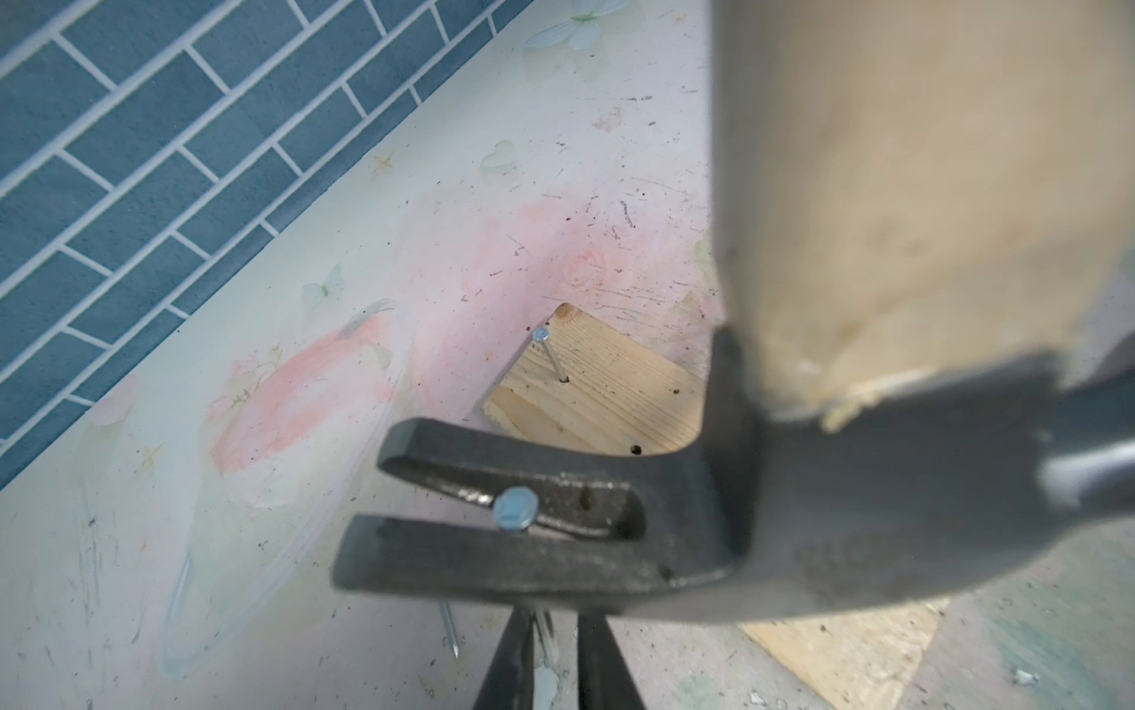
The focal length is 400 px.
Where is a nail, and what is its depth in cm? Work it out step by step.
Pixel: (561, 373)
Opposite edges: (537, 328), (560, 381)
Span in pixels = √((560 − 537)² + (381 − 328)²) = 58 px
True span ≈ 3.2 cm
Distance = focal length × true span ÷ span in pixels = 400 × 3.2 ÷ 58 = 22.1 cm
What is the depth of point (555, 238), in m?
0.307
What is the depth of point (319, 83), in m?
0.396
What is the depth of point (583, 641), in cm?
7.8
